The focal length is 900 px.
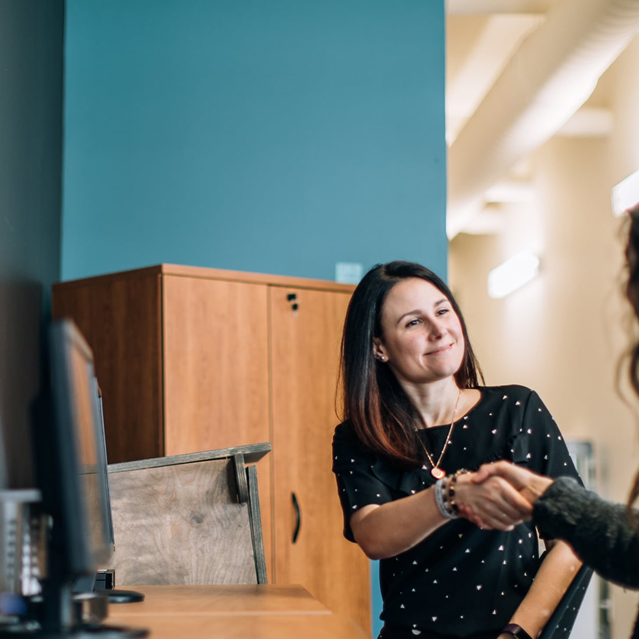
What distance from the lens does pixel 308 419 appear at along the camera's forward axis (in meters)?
3.31

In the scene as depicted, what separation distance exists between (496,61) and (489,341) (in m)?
3.44

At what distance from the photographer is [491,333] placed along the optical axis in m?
8.91

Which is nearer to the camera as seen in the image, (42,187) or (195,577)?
(195,577)

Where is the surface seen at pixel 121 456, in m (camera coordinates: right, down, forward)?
(-0.68, 0.47, 3.10)

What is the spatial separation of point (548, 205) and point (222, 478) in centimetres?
543

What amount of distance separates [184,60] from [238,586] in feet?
8.10

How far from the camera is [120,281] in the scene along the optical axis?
318 cm

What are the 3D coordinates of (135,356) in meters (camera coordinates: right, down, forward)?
(-0.64, 0.13, 3.12)

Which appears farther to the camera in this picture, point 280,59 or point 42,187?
point 280,59

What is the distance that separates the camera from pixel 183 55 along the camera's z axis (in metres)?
3.79

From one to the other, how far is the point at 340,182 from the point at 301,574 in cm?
164

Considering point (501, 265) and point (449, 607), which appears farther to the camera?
point (501, 265)

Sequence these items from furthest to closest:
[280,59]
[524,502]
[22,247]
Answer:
1. [280,59]
2. [22,247]
3. [524,502]

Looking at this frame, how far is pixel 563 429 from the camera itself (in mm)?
7000

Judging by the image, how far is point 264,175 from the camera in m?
3.79

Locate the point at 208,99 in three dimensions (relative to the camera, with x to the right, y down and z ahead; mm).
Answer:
(-466, -925, 3788)

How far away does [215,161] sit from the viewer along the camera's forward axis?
12.3ft

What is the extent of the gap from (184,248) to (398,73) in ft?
3.99

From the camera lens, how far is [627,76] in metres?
5.97

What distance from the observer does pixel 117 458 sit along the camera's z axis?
122 inches

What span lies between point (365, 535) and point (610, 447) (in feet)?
15.5

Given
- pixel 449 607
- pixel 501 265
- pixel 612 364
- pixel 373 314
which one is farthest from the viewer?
pixel 501 265
